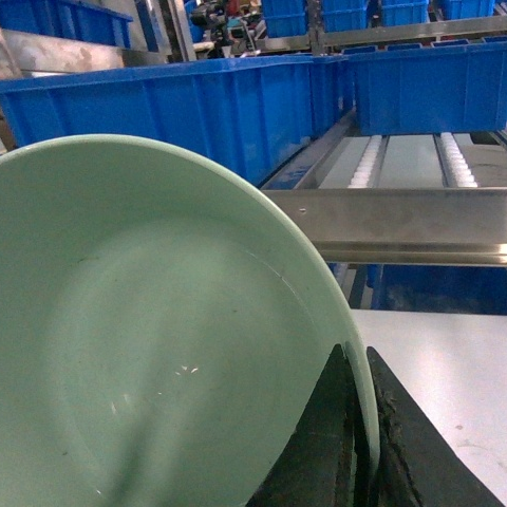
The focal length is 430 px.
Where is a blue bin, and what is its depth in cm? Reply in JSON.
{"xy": [193, 106], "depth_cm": 49.6}
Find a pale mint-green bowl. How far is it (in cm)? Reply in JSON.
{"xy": [157, 319], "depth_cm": 12.8}
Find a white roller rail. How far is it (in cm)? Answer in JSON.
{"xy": [456, 166], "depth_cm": 67.6}
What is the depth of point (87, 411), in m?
0.128
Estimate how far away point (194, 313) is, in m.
0.125
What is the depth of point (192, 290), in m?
0.124
